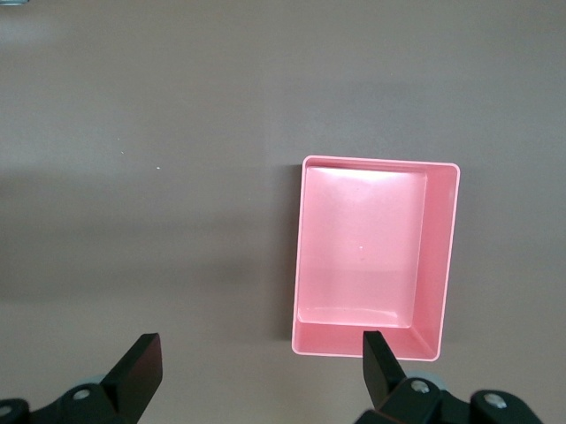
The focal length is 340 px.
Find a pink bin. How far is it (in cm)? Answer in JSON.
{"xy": [376, 224], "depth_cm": 62.8}
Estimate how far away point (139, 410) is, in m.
0.124
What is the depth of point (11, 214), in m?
0.638
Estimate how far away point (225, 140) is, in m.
0.615
